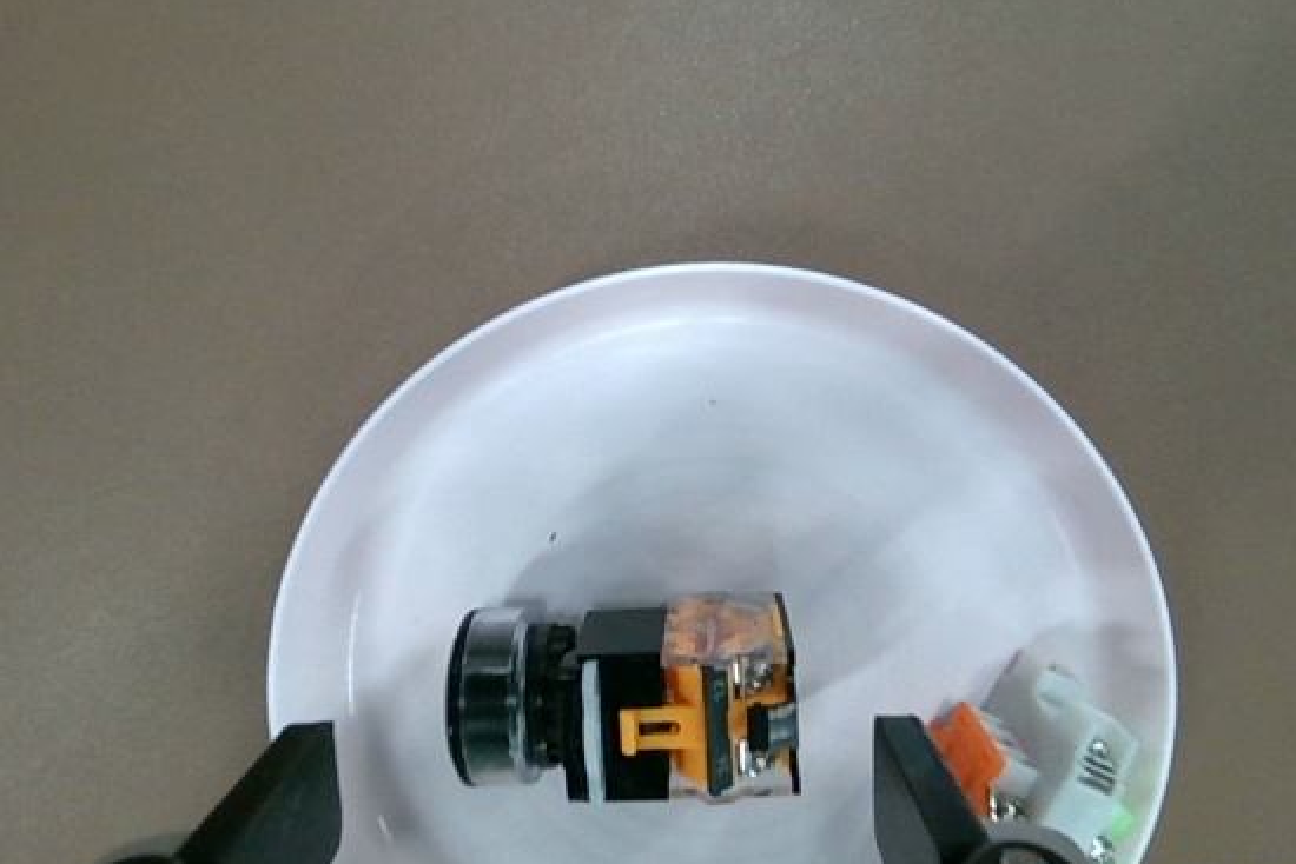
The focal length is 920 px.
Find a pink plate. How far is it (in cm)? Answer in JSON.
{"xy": [731, 403], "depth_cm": 19.3}
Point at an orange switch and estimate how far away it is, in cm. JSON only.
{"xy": [635, 695], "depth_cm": 16.8}
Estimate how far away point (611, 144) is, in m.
0.190
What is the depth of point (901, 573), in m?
0.197
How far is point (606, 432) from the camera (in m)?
0.194
